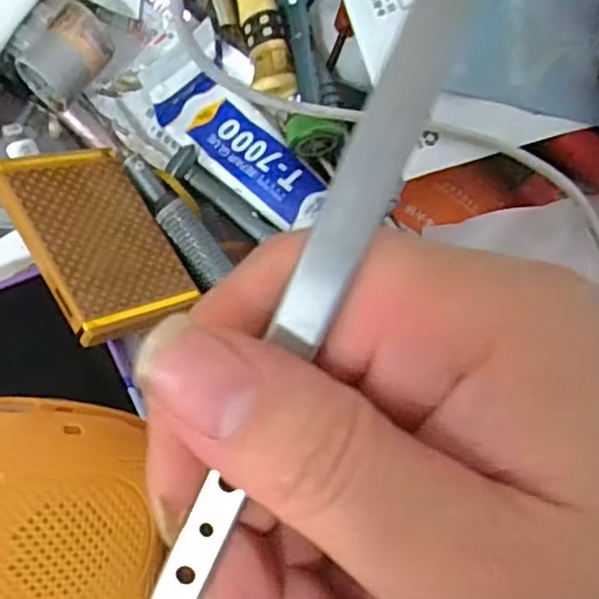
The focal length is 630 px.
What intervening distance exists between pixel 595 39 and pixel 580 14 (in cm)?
1.0

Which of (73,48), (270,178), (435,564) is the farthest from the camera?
(270,178)

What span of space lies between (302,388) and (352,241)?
0.082ft

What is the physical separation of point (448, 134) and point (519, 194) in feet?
0.118

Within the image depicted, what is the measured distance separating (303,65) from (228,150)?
3.5 centimetres

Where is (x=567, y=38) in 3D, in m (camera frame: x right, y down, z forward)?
(0.087, -0.084, 0.251)

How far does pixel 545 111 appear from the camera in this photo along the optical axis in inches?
9.49

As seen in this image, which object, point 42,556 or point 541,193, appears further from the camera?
point 541,193

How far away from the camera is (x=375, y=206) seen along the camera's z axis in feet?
0.343

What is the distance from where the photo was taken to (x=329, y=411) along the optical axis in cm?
9.5

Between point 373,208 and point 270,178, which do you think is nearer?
point 373,208

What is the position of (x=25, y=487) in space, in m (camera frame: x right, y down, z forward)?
(-0.046, 0.031, 0.097)

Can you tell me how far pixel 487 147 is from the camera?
23.2 centimetres

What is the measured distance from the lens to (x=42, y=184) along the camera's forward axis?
0.617 feet

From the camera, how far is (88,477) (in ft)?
0.349

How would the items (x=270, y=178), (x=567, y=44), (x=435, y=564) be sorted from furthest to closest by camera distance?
(x=567, y=44), (x=270, y=178), (x=435, y=564)

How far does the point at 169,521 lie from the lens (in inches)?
3.90

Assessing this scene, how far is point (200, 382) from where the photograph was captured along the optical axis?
0.091 m

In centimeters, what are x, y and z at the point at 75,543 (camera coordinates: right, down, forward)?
(-4.0, 4.4, 10.4)

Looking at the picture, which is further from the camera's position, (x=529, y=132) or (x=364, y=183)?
(x=529, y=132)

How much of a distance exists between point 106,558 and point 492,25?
0.703 feet

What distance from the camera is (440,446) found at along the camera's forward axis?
4.11 inches

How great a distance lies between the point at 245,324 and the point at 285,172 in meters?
0.125
